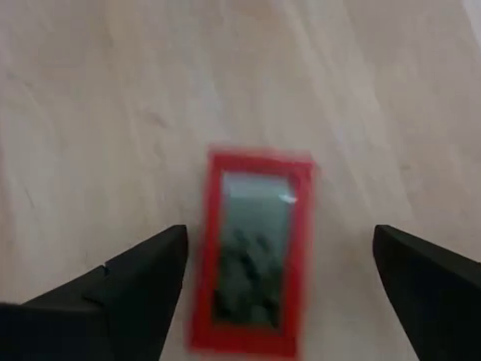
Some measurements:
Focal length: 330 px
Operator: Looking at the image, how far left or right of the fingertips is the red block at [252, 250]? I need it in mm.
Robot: left 9 mm
